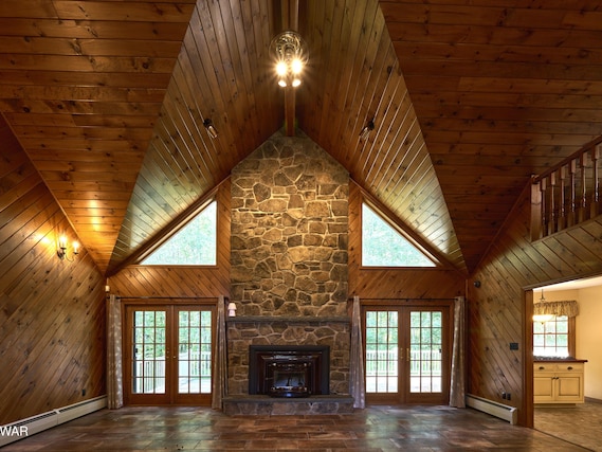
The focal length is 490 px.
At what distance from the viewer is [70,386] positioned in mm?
6808

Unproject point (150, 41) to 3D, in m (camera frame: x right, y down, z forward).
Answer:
(-1.26, -1.55, 4.06)

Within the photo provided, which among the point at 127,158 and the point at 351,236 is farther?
the point at 351,236

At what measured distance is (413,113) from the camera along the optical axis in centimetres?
520

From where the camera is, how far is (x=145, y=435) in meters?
5.97

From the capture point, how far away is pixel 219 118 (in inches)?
243

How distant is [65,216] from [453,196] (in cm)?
513

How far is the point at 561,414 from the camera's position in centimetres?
749

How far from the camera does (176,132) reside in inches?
218

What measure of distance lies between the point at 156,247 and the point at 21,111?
12.8ft

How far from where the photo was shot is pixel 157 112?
475 cm

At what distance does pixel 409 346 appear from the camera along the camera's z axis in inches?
328

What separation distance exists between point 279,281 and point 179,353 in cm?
210

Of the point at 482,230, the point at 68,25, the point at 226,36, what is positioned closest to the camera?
the point at 68,25

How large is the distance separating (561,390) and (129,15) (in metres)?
8.18

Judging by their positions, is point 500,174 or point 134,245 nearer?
point 500,174

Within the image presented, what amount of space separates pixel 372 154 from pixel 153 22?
3826 mm

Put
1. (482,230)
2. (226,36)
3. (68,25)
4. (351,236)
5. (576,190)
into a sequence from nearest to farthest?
(68,25), (226,36), (576,190), (482,230), (351,236)

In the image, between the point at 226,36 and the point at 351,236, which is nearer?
the point at 226,36

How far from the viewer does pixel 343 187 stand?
27.3 feet

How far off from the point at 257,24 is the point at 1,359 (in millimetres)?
4535

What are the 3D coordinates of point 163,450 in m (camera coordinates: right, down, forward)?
(-1.51, 2.46, 5.30)

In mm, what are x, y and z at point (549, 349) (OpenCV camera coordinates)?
(4784, 2383, 9517)
